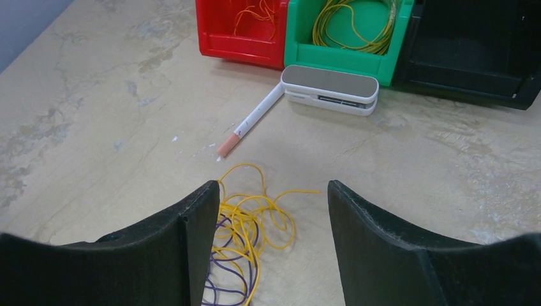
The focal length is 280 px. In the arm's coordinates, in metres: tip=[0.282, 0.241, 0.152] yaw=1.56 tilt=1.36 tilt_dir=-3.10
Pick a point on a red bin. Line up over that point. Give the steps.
Red bin: at (251, 44)
Where the gripper would land: (306, 234)
Error right in the image ≈ -0.050 m
Error up in the image ≈ 0.215 m
Image right, in the arm's axes = (cos(yaw), sin(yaw)) = (cos(1.56), sin(1.56)) = (0.011, 1.000)
Image up, in the arm's axes = (-sin(yaw), cos(yaw)) = (-1.000, 0.011)
Move = error right · image right + error up · image up = -0.050 · (0.011, 1.000) + 0.215 · (-1.000, 0.011) = (-0.216, -0.048) m
New position = tip + move = (0.282, 0.241) + (-0.216, -0.048) = (0.066, 0.193) m
Distance to move = √((-0.216)² + (-0.048)²) = 0.221 m
Lined up before the move (within 0.02 m)? 0.221 ≥ 0.02, so no
